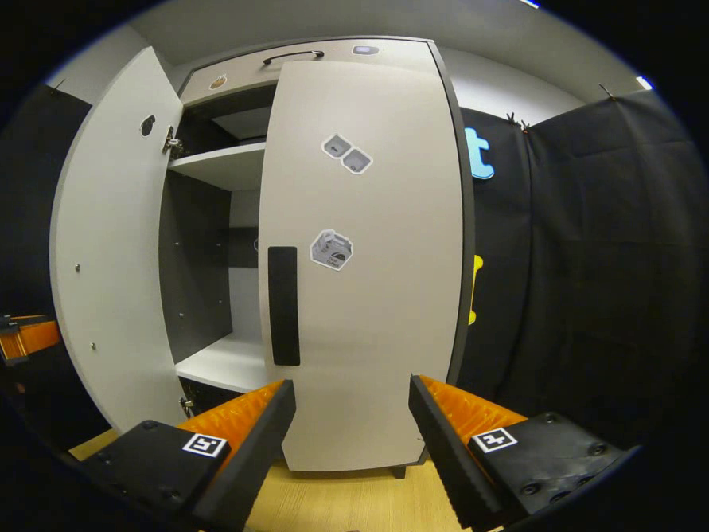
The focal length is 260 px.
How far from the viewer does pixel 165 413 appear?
30.1cm

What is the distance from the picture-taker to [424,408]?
10.6 cm

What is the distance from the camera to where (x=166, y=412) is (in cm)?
30.6

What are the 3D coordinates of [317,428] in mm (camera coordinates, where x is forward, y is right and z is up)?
(332, -58, -300)

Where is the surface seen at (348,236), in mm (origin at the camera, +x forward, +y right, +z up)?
(311, -8, 42)

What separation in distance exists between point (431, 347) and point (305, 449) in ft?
1.02

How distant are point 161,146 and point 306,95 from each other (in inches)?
10.73

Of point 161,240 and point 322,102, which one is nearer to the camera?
point 322,102

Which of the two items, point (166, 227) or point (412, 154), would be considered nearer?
point (412, 154)

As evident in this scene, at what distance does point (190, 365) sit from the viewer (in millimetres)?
399

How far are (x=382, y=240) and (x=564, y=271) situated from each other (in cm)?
96.5

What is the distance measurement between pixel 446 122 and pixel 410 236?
0.672ft

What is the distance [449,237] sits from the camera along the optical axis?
1.020 feet

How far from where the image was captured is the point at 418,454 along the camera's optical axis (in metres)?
0.34

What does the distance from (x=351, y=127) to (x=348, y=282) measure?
0.24m

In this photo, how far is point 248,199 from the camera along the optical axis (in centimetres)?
66.2

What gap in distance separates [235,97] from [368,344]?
0.55 m

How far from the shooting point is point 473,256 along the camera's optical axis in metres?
0.31

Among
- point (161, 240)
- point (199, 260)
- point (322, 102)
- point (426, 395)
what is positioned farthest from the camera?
point (199, 260)

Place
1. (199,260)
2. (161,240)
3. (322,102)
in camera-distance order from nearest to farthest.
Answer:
(322,102), (161,240), (199,260)

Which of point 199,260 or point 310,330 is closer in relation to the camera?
point 310,330

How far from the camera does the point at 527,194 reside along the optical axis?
3.221ft

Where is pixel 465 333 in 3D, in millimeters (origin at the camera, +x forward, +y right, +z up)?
(318, 155, -105)
